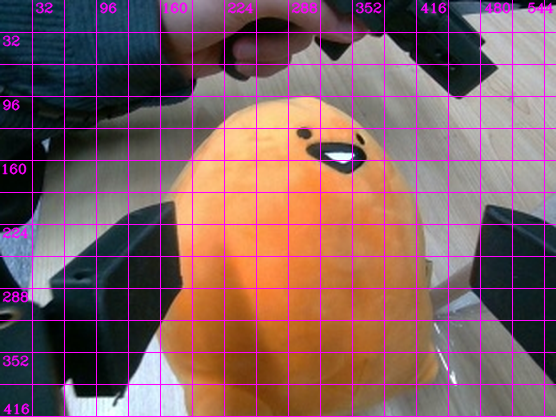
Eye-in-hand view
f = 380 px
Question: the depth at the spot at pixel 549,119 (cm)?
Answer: 32.6 centimeters

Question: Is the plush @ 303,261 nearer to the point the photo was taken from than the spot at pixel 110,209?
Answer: yes

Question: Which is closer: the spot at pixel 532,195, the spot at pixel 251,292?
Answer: the spot at pixel 251,292

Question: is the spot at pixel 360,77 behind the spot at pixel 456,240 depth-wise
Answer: yes

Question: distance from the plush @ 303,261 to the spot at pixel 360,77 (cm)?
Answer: 27.1 centimeters

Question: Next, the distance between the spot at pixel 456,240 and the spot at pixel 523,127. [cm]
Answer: 14.4 centimeters

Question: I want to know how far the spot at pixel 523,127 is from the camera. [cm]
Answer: 31.9 centimeters

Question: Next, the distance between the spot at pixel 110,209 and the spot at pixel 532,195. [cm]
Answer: 30.9 centimeters

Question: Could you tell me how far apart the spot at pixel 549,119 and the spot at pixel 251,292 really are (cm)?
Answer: 33.7 centimeters

